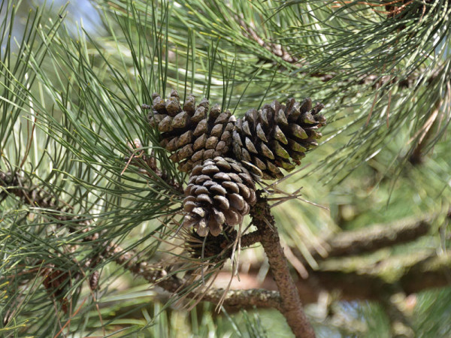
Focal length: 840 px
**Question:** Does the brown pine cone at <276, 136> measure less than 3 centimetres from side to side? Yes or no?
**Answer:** No

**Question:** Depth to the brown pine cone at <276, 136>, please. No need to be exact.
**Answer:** Its depth is about 56 centimetres.

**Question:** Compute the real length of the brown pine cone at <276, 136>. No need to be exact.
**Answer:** Approximately 7 centimetres.

